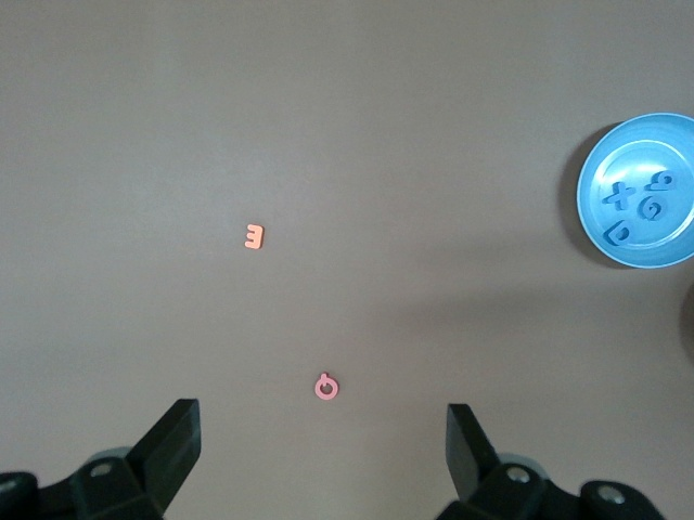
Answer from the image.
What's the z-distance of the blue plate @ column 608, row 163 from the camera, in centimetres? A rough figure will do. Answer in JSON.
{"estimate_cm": 55}
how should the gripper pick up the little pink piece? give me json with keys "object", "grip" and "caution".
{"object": "small pink ring-shaped piece", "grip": "close the fingers gently on its outer edges from above", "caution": "it lies flat and is small, so go low without pressing hard into the surface"}
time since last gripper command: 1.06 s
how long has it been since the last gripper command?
it's been 1.06 s since the last gripper command.
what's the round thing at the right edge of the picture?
it's a shallow blue dish with some blue character pieces in it.
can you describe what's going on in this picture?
a robot's two black gripper fingers reach in from the bottom over a plain grey surface. two small loose character pieces, one orange and one pink, lie out in the open. a round blue dish holding a few blue pieces is at the right edge.
